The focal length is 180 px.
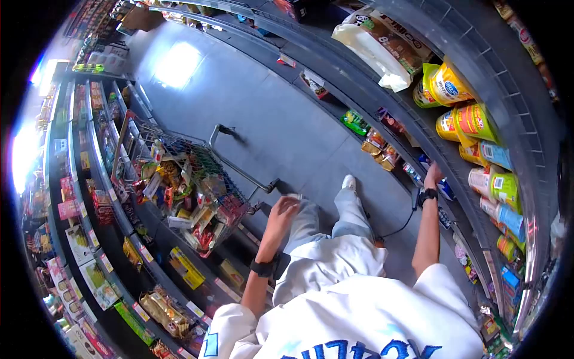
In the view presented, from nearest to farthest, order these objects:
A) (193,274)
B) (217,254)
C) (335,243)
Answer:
(335,243), (193,274), (217,254)

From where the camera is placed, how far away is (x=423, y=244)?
1.169 ft

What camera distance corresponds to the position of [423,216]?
15.95 inches

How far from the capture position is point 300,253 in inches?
19.15

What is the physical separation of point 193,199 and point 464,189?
1.053 m

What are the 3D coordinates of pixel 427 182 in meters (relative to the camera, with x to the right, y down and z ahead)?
(0.410, -0.001, 0.454)

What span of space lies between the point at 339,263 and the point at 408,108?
1.337 ft

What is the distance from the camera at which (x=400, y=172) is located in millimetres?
990

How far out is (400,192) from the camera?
3.405ft

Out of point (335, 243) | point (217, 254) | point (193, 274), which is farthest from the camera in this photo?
point (217, 254)

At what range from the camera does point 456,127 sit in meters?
0.258

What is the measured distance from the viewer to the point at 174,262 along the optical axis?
0.863 meters

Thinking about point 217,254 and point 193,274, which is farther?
point 217,254

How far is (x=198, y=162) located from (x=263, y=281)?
69.3 centimetres

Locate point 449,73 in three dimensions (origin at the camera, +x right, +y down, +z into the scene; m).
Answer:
(0.254, -0.177, 0.174)

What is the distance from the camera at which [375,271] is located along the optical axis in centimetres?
35.3

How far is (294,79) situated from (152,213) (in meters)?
1.252

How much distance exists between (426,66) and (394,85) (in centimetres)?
9.4

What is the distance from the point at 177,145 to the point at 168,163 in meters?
0.125

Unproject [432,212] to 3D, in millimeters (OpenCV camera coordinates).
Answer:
(372, 80, 383)

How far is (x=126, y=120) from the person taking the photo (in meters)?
1.186
